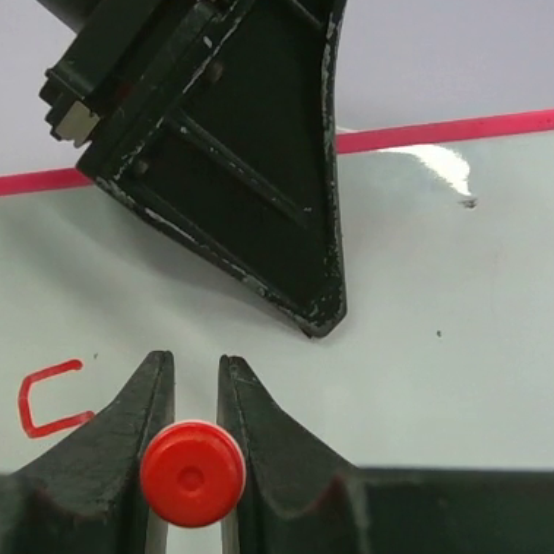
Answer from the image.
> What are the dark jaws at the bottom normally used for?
They are normally used to grasp and hold objects.
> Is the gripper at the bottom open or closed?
Mostly closed, with a narrow gap.
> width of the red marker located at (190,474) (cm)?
1.2
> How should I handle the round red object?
Hold it gently but firmly so that it doesn't slip or get crushed.
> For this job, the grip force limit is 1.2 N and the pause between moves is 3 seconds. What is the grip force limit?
The grip force limit is 1.2 N.
